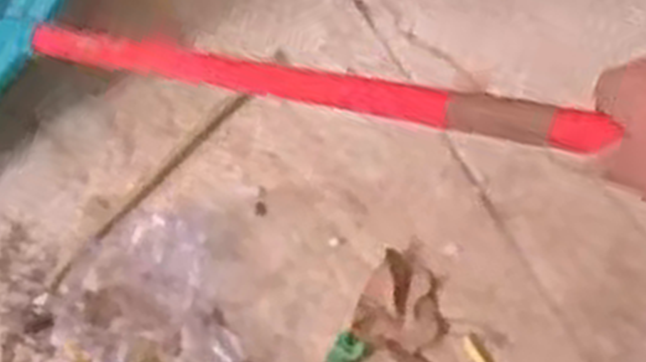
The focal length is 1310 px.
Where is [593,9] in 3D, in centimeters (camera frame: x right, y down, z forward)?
(24.8, -16.0, 125.9)

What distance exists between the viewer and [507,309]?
1169mm

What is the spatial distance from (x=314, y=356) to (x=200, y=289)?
0.113 meters

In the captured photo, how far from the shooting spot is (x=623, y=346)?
3.846 feet

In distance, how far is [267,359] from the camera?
1119 mm

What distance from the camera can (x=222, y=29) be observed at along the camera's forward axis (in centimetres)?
122.9

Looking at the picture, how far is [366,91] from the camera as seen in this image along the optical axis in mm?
772

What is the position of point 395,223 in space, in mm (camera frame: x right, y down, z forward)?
(63, 38, 1186)

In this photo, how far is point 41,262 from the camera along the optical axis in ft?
3.679

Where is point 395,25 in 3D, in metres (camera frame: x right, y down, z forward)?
(0.066, -0.145, 1.241)

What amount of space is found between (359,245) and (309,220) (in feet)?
0.161

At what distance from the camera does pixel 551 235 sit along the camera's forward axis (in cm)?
120.5

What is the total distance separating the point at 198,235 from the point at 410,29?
0.288 meters

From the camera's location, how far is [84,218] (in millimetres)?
1125

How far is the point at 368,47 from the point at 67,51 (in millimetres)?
345

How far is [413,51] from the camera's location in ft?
4.063
